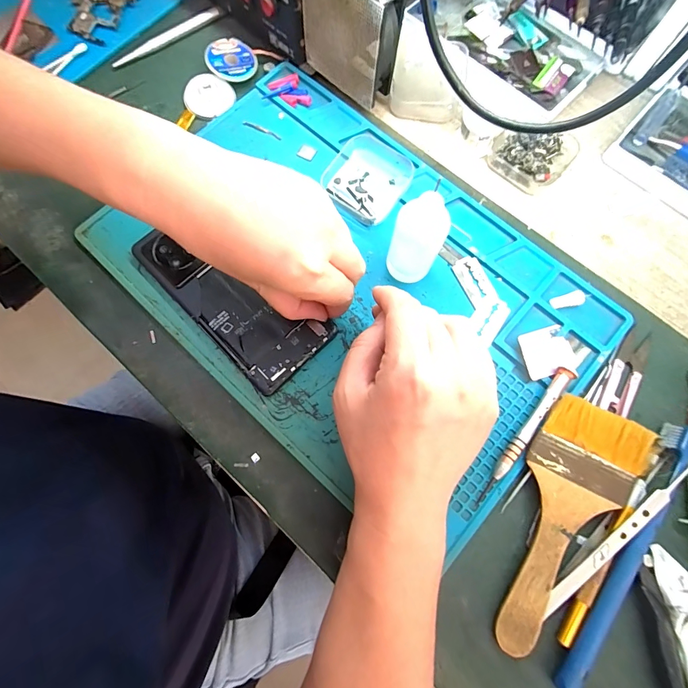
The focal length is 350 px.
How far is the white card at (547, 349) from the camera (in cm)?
26.3
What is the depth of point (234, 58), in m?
0.324
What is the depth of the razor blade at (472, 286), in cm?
28.1
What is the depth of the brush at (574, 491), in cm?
22.9
